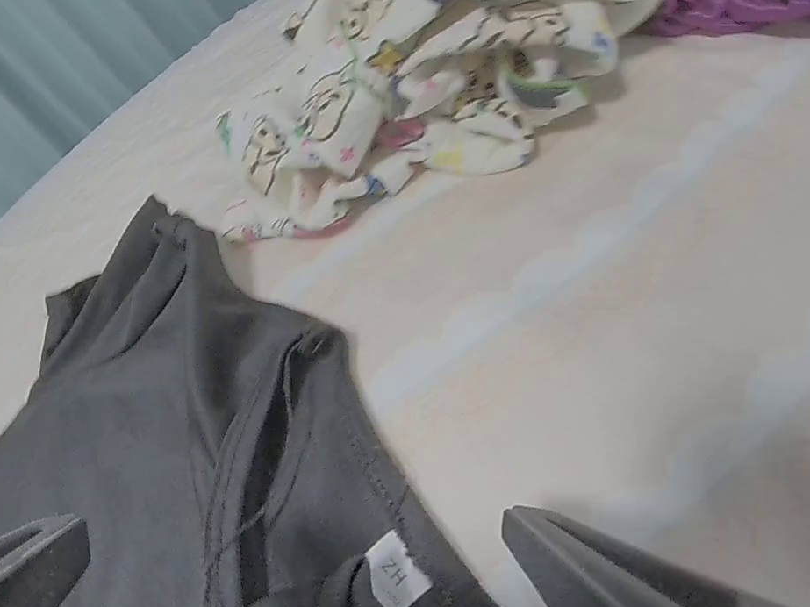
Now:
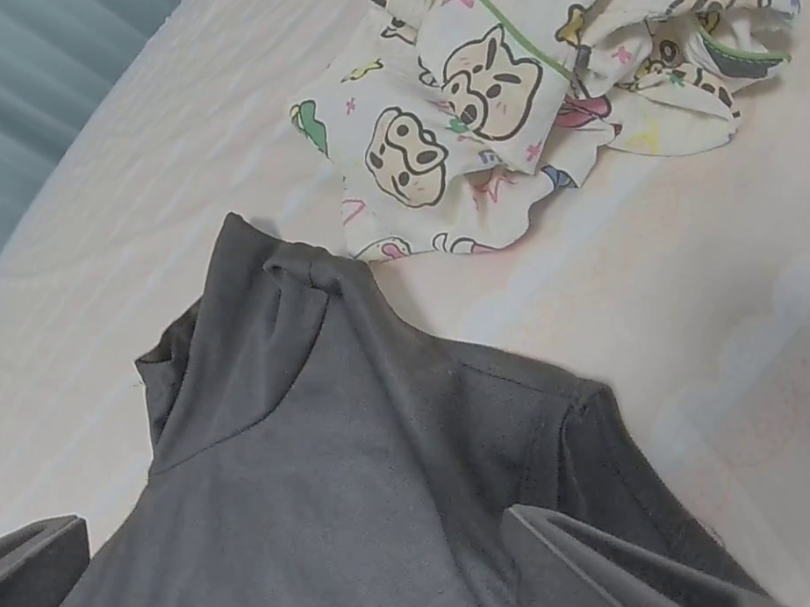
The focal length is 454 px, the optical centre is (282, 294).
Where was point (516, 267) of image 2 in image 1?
[325, 249]
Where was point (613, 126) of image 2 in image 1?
[426, 146]
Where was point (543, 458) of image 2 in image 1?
[267, 375]
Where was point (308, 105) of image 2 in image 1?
[227, 116]
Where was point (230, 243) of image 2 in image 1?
[144, 218]
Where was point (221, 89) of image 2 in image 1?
[200, 110]
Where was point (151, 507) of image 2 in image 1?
[22, 421]
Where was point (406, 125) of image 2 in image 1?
[266, 129]
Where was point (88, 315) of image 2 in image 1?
[38, 277]
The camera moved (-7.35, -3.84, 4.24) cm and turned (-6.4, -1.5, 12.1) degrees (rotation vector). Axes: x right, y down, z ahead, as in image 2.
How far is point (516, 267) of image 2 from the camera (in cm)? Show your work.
Same point in image 1: (325, 249)
Lens distortion: too large to triangulate
Depth ≈ 16.9 cm
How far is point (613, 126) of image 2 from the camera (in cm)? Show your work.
Same point in image 1: (426, 146)
Lens distortion: too large to triangulate
Depth ≈ 14.6 cm
